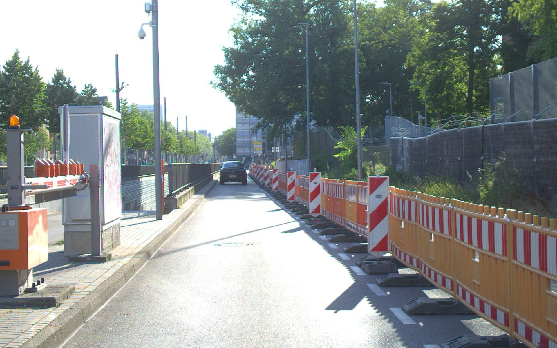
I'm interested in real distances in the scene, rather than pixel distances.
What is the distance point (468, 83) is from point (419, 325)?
2429 inches

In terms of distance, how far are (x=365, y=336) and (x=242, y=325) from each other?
4.05ft

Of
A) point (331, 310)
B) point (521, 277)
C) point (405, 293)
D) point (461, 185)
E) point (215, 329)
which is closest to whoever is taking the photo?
point (521, 277)

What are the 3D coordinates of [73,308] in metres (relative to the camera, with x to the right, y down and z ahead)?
(-1.93, 1.31, 9.46)

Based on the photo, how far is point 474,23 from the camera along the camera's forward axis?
67.6m

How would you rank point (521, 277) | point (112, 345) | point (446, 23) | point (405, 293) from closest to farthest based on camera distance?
point (521, 277), point (112, 345), point (405, 293), point (446, 23)

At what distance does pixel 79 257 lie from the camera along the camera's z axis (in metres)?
14.2

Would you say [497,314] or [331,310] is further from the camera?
[331,310]

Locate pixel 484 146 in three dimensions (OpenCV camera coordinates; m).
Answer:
(5.64, -0.65, 27.03)

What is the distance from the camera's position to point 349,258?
15702 millimetres

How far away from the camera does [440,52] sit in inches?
2704

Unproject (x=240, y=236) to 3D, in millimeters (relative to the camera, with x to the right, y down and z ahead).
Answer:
(-758, 1355, 20594)

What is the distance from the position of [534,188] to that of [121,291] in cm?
1310

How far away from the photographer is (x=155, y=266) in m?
14.5

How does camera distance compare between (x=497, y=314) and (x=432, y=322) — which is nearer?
(x=497, y=314)

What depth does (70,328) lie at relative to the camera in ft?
27.2

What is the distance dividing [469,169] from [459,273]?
62.3ft

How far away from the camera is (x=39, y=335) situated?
7959 mm

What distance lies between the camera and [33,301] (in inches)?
371

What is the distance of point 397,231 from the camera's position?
1344 cm

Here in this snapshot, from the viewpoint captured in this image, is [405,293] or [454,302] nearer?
[454,302]

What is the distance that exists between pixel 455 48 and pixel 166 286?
59.3m

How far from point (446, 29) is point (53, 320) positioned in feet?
204
